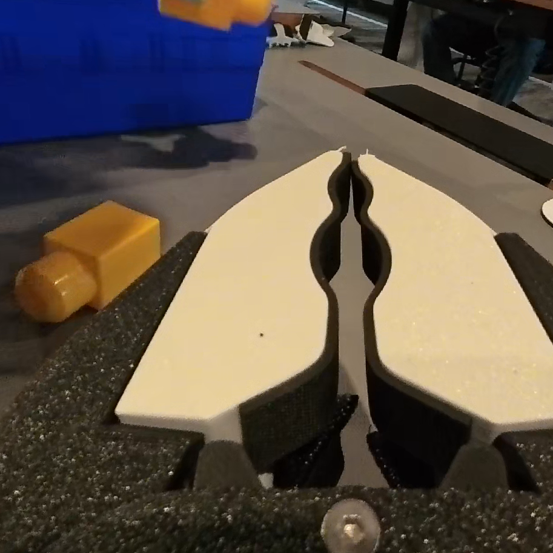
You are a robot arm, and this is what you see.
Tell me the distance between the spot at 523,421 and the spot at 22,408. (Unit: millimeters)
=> Around 65 millimeters.
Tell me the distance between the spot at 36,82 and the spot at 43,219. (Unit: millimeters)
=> Around 102 millimeters.
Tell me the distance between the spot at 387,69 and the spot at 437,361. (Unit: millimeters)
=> Around 670 millimeters.
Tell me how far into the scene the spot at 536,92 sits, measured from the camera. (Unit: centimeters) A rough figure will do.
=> It's 325 centimeters away.
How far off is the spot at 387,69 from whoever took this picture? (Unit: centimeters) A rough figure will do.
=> It's 65 centimeters away.
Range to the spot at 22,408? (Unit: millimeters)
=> Approximately 73 millimeters.
